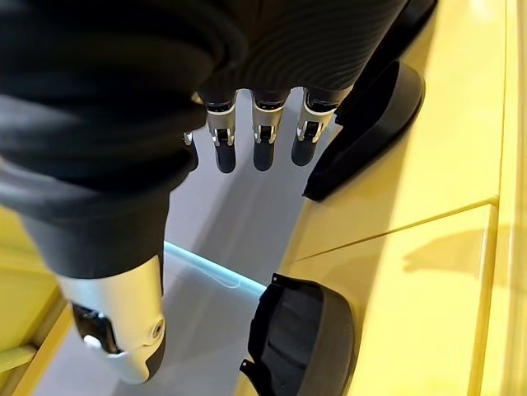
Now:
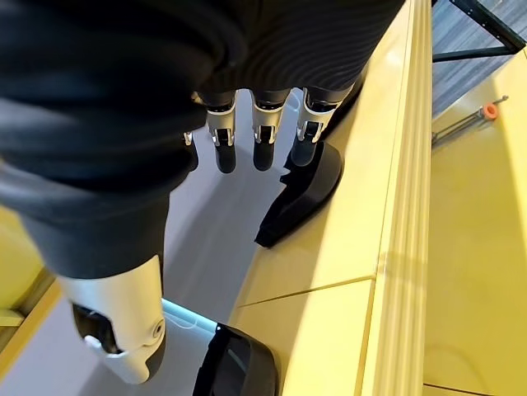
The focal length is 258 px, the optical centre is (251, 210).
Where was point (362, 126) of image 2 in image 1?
[447, 39]
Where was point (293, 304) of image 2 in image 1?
[363, 251]
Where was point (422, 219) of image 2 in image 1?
out of view
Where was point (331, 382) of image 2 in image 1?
[437, 323]
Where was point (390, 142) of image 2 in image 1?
[499, 42]
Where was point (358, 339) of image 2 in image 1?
[479, 272]
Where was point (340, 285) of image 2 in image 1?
[438, 218]
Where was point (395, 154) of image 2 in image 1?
[510, 54]
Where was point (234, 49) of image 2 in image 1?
on the gripper
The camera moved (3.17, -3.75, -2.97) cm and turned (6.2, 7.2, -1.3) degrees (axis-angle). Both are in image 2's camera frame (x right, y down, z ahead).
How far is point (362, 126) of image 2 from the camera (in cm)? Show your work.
Same point in image 1: (447, 39)
Lens distortion: small
Without the rotation = (447, 39) rotated by (-6.2, -7.2, 1.3) degrees = (394, 91)
Disparity in y = 91 - 126 = -35 px
Pixels from centre = 91 - 210 = -119 px
Depth = (focal length * move down - pixels from centre * move ahead) / disparity = (258 * (-3.75) - (-119) * (-2.97)) / (-35) = (-967.5 - 353.43) / (-35) = -1320.93 / (-35) = 37.7 cm
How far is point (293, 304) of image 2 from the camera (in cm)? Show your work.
Same point in image 1: (363, 251)
Lens distortion: small
Without the rotation = (363, 251) rotated by (-6.2, -7.2, 1.3) degrees = (327, 280)
Disparity in x = 327 - 293 = 34 px
Pixels from centre = 327 - 251 = 76 px
Depth = (focal length * move right - pixels from centre * move ahead) / disparity = (258 * 3.17 - 76 * (-2.97)) / 34 = (817.86 - (-225.72)) / 34 = 1043.58 / 34 = 30.7 cm
